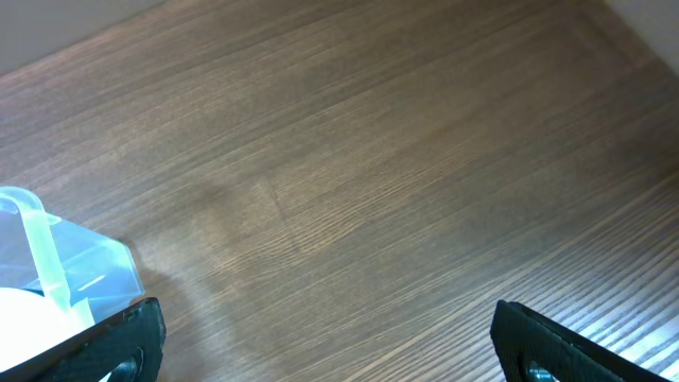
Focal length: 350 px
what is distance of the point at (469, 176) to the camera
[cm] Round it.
Approximately 38cm.
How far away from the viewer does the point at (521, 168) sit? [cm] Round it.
38cm, roughly.
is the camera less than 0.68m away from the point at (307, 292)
Yes.
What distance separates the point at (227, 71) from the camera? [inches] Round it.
The point at (227, 71) sits about 17in away.
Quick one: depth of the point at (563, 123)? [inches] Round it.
The depth is 15in.
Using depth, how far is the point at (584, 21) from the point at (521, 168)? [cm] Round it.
My estimate is 22cm.
